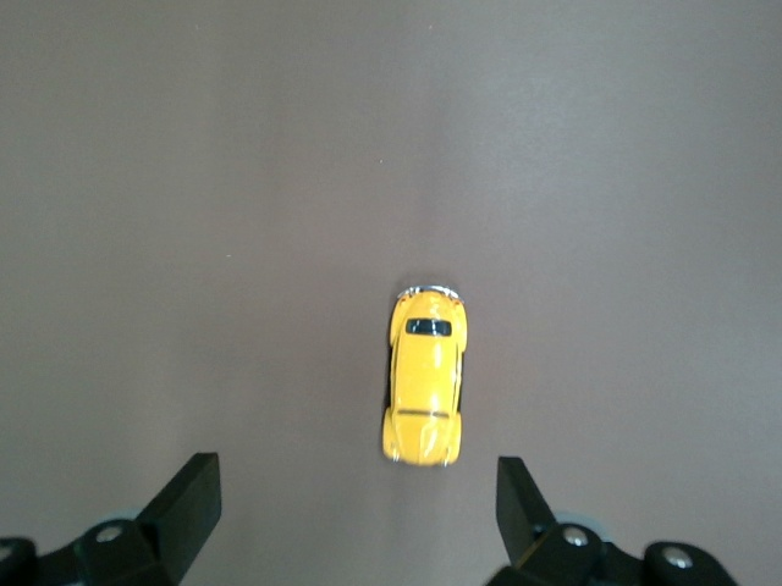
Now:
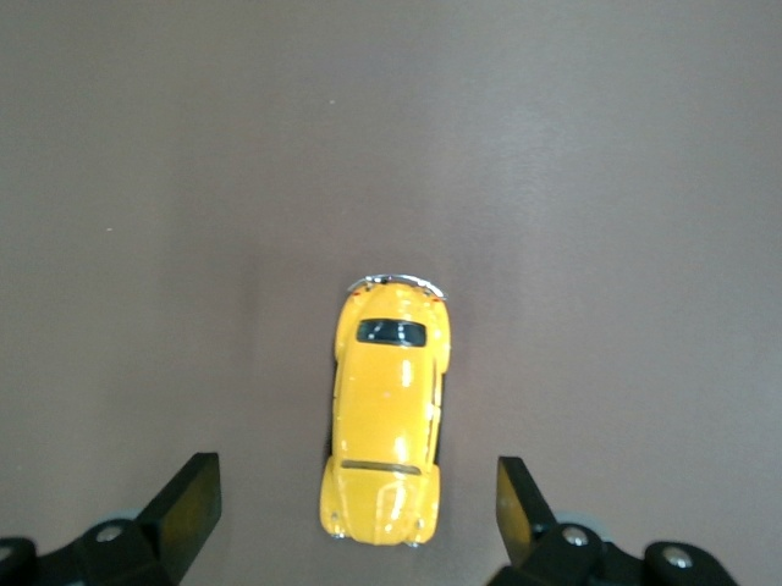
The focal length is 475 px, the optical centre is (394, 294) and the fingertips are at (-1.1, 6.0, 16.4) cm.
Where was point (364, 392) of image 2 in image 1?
[411, 367]
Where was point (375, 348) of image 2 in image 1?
[417, 338]
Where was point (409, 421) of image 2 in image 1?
[440, 386]
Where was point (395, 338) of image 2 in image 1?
[430, 331]
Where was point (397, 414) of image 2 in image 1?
[433, 381]
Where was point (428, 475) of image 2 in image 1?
[453, 419]
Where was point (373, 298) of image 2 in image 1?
[414, 303]
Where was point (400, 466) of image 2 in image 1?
[435, 413]
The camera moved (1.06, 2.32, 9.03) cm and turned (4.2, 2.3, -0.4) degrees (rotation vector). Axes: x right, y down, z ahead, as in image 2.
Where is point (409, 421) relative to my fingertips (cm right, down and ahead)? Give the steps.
Same point in image 1: (440, 386)
Lens distortion: small, but the point shifts too little to triangulate reliably
Estimated depth ~ 17.3 cm
Right of the camera = (x - centre x) * depth / focal length = (409 - 394) * 17.3 / 475 = 0.5 cm
Down from the camera = (y - centre y) * depth / focal length = (421 - 294) * 17.3 / 475 = 4.6 cm
From the fingertips = (right, down, depth) - fingertips = (0.5, 4.6, 17.3) - (-1.1, 6.0, 16.4) = (1.6, -1.4, 0.9) cm
Between the fingers? maybe
